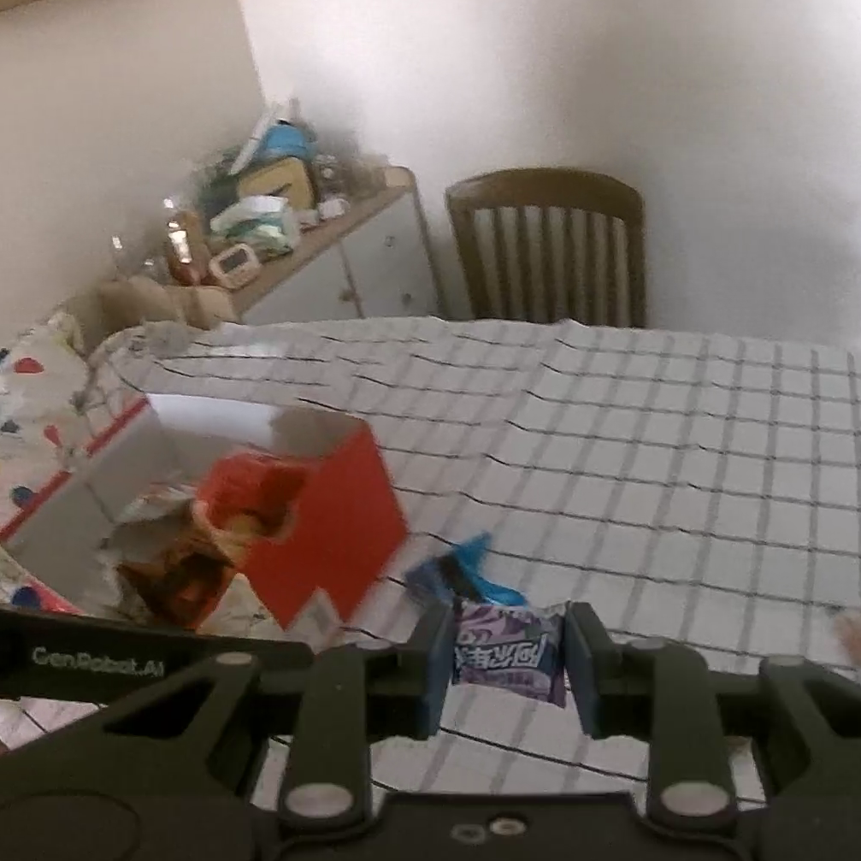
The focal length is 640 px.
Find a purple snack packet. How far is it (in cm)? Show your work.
Position in the image: (506, 648)
Opposite edges: (509, 690), (513, 607)
Size in pixels = √((513 − 509)² + (690 − 607)²) = 83 px
Real size ≈ 1.8 cm
Distance from the camera = focal length × real size / size in pixels = 640 × 1.8 / 83 = 13.9 cm
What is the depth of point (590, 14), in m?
0.944
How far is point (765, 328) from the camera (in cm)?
124.4
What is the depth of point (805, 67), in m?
0.872
